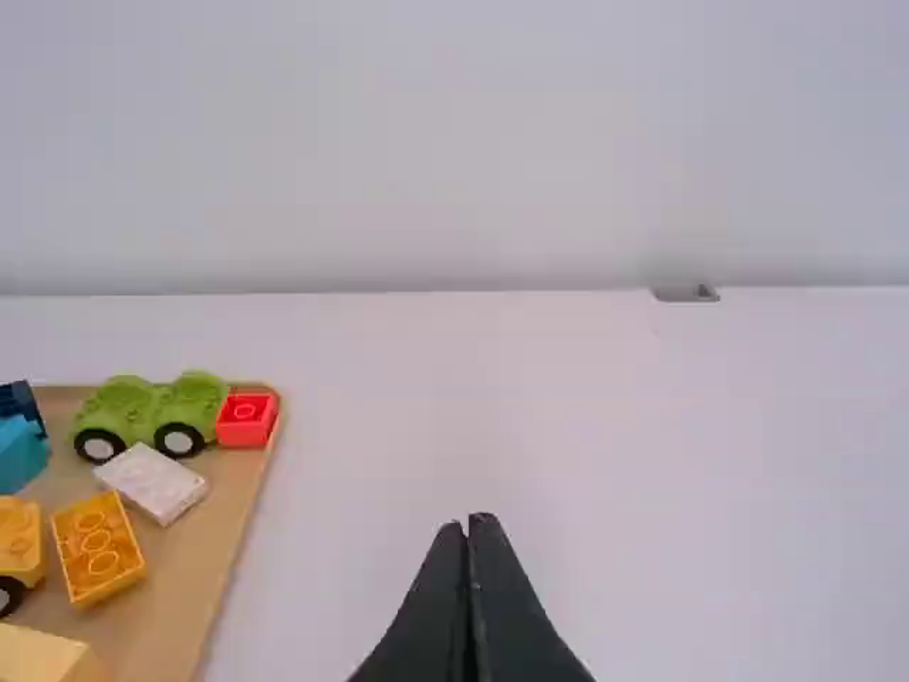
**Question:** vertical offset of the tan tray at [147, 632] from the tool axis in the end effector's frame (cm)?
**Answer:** It's 16.8 centimetres down.

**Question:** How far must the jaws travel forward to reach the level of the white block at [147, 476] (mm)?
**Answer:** 192 millimetres more.

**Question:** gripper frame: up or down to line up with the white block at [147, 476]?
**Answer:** Move down.

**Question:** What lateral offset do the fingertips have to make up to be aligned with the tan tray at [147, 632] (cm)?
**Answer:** 15.5 centimetres left, more or less.

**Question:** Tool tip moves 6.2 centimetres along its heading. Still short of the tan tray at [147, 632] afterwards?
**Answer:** yes

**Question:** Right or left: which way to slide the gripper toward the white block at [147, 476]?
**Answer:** Left!

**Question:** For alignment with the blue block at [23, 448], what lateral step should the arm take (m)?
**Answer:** Just about 0.273 metres left.

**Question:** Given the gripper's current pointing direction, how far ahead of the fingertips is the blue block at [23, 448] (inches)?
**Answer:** The blue block at [23, 448] is 8.1 inches ahead.

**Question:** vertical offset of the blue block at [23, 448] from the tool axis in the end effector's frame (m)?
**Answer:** The gripper should go 0.132 metres down.

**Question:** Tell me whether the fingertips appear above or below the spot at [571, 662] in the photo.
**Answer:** The fingertips appear above the spot at [571, 662] in the photo.

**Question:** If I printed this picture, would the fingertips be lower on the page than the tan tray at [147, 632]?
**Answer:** No.

